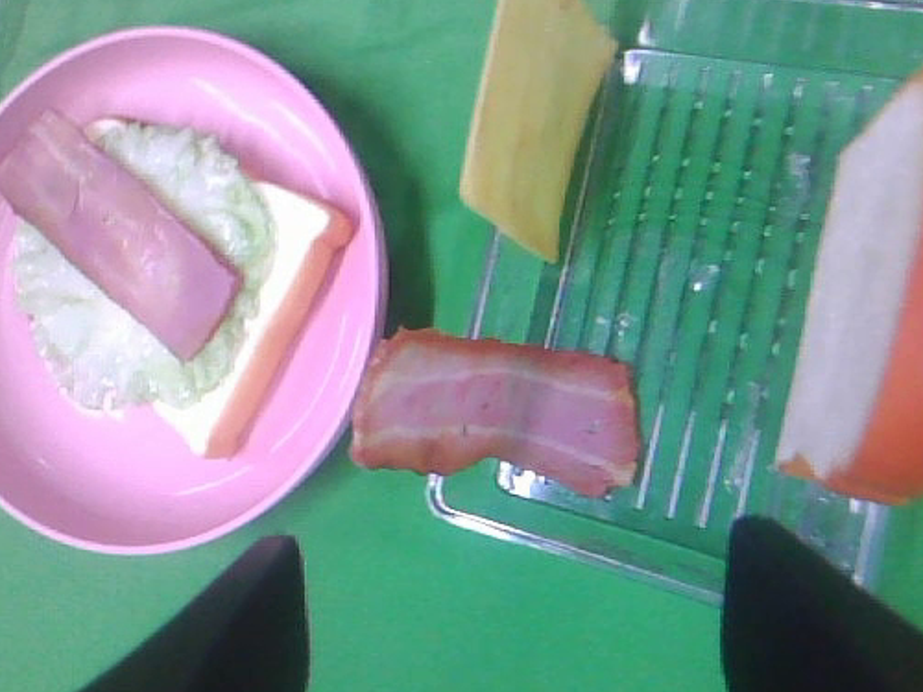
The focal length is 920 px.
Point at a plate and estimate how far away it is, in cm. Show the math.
Location: (113, 484)
Edge pixels: (57, 540), (243, 45)
Apparent span = √((243 - 57)² + (540 - 45)²) = 529 px
Real span ≈ 20.1 cm
Depth = focal length · real span / apparent span = 920 · 20.1 / 529 = 35.0 cm
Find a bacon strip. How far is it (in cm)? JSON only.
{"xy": [445, 405], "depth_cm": 28.8}
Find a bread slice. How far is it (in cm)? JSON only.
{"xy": [920, 253], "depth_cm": 18.4}
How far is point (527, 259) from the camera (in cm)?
34.4
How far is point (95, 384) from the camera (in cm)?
36.5
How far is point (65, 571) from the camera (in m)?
0.390
